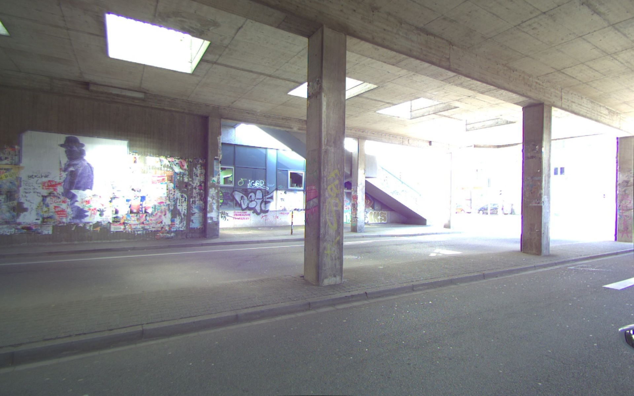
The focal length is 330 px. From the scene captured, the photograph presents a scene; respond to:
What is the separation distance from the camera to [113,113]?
10744 mm

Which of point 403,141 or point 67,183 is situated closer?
point 67,183

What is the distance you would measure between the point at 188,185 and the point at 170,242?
91.0 inches

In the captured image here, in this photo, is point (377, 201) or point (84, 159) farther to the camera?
point (377, 201)

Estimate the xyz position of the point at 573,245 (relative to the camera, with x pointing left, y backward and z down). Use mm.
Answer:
(-8250, -10565, 1406)

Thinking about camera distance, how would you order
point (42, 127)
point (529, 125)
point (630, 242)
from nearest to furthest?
point (529, 125), point (42, 127), point (630, 242)

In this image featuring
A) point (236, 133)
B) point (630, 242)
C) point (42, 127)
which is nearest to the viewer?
point (42, 127)

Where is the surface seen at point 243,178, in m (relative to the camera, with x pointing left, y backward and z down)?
(3.90, -16.71, -1.11)

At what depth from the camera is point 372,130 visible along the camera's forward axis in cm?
1638

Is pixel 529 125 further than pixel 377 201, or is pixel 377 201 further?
pixel 377 201

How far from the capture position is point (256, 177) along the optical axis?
17070 millimetres

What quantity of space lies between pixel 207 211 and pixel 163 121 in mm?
3439

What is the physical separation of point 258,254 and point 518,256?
665 cm

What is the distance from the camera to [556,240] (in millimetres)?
12765

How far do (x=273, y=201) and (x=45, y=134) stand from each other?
9876mm

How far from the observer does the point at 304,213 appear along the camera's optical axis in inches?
217

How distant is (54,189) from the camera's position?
32.9 ft

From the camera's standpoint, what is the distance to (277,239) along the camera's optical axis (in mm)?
12589

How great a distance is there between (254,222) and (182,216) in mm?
5375

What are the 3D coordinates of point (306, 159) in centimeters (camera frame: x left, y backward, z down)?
(22, -552, -66)

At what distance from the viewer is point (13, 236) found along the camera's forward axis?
9575 millimetres

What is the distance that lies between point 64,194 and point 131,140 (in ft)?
8.35

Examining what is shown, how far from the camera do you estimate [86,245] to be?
31.4 feet
